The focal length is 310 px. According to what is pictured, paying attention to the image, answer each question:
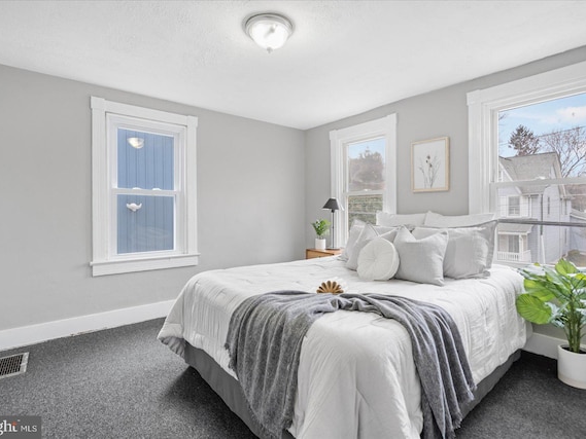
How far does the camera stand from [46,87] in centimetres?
296

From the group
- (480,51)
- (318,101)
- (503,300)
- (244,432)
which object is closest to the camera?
(244,432)

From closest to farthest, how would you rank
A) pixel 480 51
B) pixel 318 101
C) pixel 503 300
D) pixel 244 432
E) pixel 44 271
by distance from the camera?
pixel 244 432 → pixel 503 300 → pixel 480 51 → pixel 44 271 → pixel 318 101

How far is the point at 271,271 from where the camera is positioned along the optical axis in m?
2.45

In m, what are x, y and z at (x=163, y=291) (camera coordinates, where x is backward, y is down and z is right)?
(-3.65, 0.85, -1.52)

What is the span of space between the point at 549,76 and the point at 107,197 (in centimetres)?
427

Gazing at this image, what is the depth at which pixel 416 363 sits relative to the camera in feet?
4.15

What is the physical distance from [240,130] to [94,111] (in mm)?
1674

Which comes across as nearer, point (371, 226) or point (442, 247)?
point (442, 247)

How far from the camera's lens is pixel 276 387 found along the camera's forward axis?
4.47ft

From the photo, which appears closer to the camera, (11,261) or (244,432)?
(244,432)

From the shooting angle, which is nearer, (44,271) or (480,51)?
(480,51)

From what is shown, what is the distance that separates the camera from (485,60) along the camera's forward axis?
101 inches

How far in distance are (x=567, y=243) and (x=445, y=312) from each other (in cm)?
180

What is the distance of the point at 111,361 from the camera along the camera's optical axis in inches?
99.1

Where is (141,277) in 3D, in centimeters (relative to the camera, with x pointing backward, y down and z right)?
(-350, 65, -170)

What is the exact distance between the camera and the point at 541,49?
7.89 feet

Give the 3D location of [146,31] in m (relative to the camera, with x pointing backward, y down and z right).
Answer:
(-2.24, -1.36, -1.05)

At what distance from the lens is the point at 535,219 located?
105 inches

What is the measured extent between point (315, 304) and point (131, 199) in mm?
2854

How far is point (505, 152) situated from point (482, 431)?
235 centimetres

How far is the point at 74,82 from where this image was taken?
3091 mm

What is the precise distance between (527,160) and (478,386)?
2040mm
